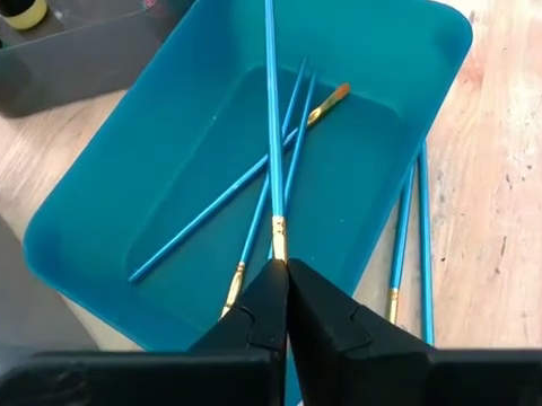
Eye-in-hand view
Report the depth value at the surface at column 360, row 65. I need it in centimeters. 21.4cm
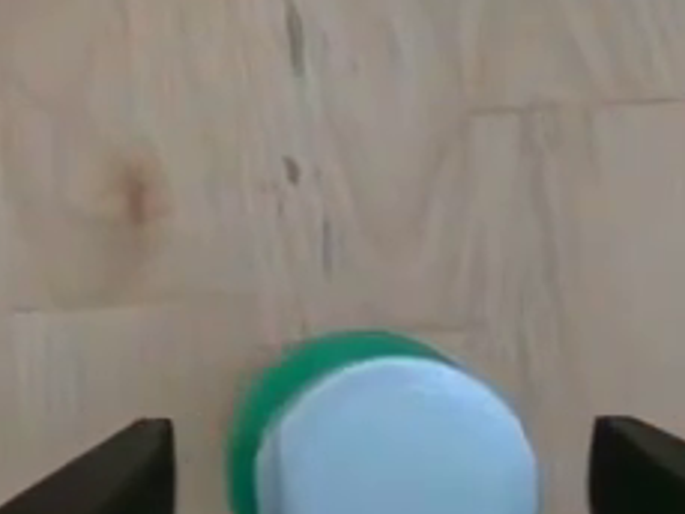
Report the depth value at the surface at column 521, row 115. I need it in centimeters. 20.0cm
